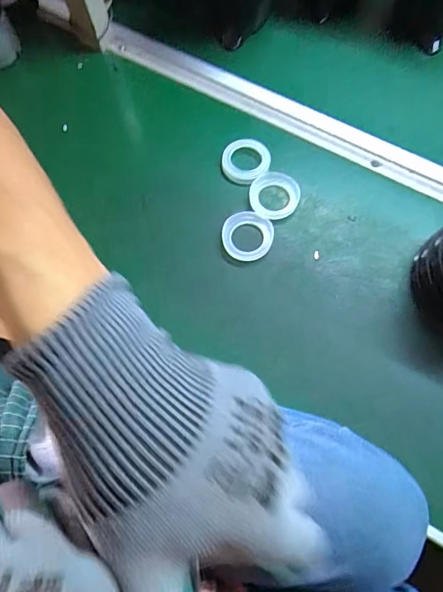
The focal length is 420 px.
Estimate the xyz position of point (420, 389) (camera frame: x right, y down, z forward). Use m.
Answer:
(0.202, 0.095, 0.430)

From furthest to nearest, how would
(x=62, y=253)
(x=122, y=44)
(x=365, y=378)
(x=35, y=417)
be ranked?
(x=122, y=44)
(x=365, y=378)
(x=35, y=417)
(x=62, y=253)

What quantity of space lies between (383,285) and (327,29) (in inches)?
15.92

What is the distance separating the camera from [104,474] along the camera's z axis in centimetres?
14.8

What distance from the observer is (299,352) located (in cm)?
43.5

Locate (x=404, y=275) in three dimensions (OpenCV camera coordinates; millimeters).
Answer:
(202, -22, 468)

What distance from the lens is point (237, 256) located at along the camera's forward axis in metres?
0.482

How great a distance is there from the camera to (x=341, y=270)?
1.554 feet

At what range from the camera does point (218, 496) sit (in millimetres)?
158

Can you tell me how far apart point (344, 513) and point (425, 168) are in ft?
1.411

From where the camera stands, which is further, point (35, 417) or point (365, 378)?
point (365, 378)

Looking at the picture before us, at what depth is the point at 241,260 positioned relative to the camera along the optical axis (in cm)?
48.1

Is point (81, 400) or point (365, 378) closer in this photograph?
point (81, 400)

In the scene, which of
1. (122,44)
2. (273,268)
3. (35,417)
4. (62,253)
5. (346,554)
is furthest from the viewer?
(122,44)

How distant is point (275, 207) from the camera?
0.498 metres

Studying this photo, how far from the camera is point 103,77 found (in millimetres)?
583

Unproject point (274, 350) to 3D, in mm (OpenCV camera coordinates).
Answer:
(55, 56, 436)

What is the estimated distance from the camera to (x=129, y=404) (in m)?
0.152

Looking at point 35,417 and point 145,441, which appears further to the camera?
point 35,417

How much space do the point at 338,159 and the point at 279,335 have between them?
9.68 inches

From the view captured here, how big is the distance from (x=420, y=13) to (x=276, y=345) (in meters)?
0.502

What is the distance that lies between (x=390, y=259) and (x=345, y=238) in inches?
2.11
